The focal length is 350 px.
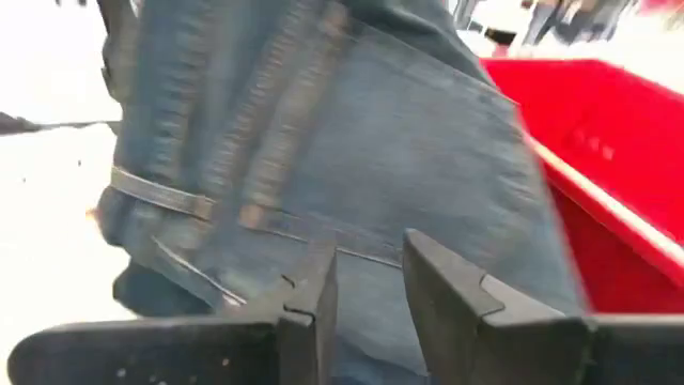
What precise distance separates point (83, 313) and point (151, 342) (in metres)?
0.436

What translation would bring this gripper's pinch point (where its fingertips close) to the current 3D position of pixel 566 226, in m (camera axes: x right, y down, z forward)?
(0.208, 0.013, 0.222)

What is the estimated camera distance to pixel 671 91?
58.2cm

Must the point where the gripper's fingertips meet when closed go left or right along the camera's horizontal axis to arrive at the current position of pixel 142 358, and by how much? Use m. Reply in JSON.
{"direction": "left", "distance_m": 0.031}

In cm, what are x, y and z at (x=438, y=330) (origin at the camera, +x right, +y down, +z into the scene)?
(2.2, 3.1, 7.8)

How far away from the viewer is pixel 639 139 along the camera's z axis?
24.66 inches

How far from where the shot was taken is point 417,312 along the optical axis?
92 mm

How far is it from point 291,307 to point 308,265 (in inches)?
0.73

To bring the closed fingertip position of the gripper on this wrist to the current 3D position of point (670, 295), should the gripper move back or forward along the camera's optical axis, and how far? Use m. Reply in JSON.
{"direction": "forward", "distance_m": 0.154}

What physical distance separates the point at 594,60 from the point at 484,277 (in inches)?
30.78

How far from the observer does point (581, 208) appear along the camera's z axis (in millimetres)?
314

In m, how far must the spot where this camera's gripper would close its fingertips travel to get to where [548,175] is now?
0.303

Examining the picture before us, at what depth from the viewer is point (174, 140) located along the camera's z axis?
0.199m

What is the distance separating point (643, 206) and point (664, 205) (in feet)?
0.094

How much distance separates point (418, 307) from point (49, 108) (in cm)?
77.8

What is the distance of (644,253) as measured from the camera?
27.2 cm

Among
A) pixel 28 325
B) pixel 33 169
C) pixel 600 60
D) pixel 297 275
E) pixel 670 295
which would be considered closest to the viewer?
pixel 297 275

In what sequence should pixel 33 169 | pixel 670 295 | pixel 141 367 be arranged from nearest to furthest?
pixel 141 367, pixel 670 295, pixel 33 169

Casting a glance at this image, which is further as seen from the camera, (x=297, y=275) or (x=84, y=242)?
(x=84, y=242)

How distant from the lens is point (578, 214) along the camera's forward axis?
0.318 metres

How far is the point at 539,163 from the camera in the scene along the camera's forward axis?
13.58 inches

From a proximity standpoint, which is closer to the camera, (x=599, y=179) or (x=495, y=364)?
(x=495, y=364)

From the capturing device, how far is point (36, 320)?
0.357 meters

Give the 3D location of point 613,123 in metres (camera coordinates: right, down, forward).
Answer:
(0.529, -0.134, 0.662)

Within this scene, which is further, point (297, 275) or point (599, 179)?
point (599, 179)

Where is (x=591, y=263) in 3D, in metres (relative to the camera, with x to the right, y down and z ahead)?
(0.233, 0.065, 0.318)

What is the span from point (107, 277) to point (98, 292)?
1.9 centimetres
